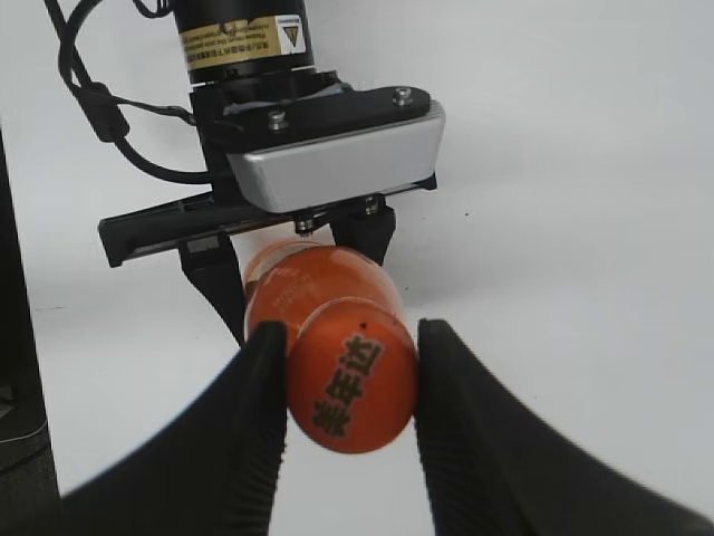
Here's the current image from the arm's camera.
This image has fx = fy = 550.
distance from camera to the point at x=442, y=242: 40.0 cm.
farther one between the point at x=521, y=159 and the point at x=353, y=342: The point at x=521, y=159.
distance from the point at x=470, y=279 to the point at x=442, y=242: 3.5 cm.
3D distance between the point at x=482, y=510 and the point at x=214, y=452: 3.5 cm.
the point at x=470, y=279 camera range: 40.5 cm.
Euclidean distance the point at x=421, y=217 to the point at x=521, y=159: 8.8 cm.
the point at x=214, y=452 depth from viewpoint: 7.3 cm.
